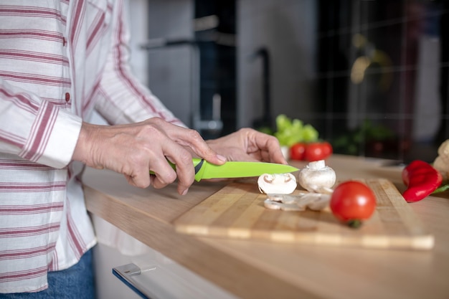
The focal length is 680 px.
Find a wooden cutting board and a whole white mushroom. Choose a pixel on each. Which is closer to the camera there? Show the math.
Wooden cutting board: at (305, 224), depth ~ 77.7 cm
Whole white mushroom: at (317, 177), depth ~ 93.6 cm
Compare the depths: 77.7 < 93.6
Closer: wooden cutting board
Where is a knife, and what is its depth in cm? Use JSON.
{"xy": [234, 169], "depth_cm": 97.4}
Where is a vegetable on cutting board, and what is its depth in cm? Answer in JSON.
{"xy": [353, 203], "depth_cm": 76.0}
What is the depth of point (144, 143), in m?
0.849
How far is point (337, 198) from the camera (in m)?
0.778
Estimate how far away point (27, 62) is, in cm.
93.1
